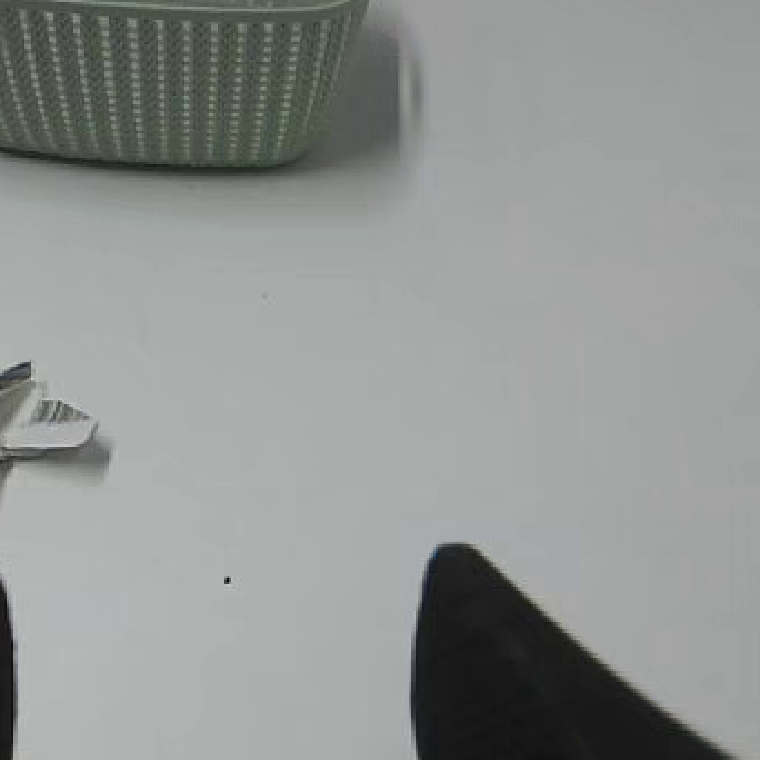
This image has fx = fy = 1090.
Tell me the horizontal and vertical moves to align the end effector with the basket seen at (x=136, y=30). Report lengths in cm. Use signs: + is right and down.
-2.6, -3.0
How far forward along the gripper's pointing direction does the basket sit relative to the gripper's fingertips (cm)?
36.5
